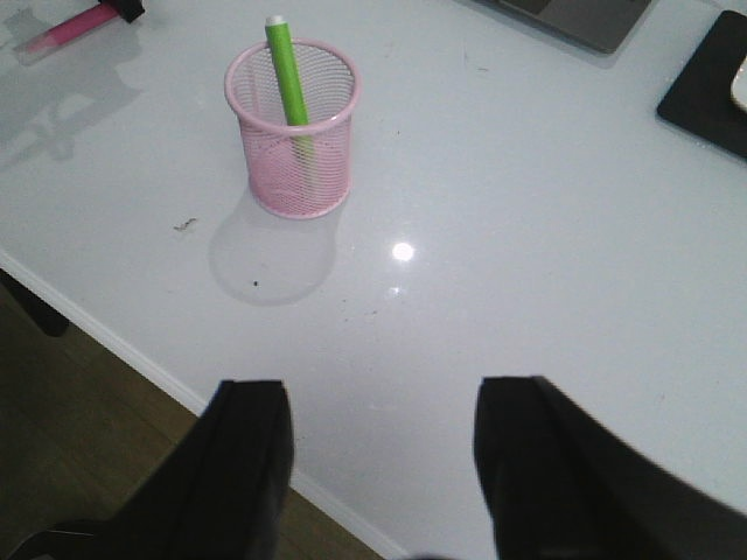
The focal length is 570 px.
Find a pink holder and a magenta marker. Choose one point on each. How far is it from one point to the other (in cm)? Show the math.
Pink holder: pixel (297, 163), depth ≈ 38.8 cm
Magenta marker: pixel (55, 37), depth ≈ 50.9 cm
Difference across the image ≈ 26.3 cm
Depth difference = 50.9 - 38.8 = 12.1 cm
Total distance = sqrt(difference across the image^2 + depth difference^2) = sqrt(26.3^2 + 12.1^2) = 28.9 cm
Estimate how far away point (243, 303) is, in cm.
40.8
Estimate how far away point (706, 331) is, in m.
0.417
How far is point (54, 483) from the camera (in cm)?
110.0
